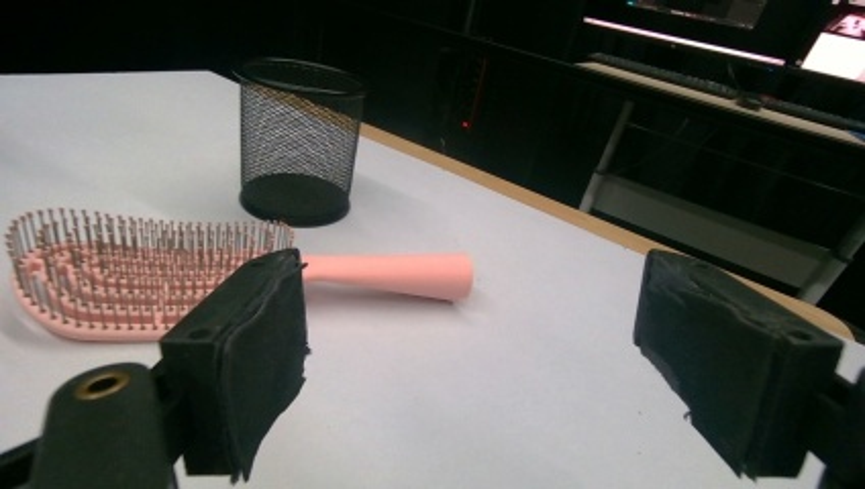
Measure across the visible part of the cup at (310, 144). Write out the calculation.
True size ≈ 7.6 cm
Endpoints: (242, 137), (356, 150)
Apparent size = √((356 − 242)² + (150 − 137)²) = 115 px
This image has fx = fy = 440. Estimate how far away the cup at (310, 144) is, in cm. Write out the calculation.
Depth = focal length × true size ÷ apparent size = 440 × 7.6 ÷ 115 = 29.1 cm
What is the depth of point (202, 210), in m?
0.309
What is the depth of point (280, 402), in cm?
8.0
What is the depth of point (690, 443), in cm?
21.5
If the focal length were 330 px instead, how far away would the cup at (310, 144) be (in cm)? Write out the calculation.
Depth = focal length × true size ÷ apparent size = 330 × 7.6 ÷ 115 = 21.8 cm
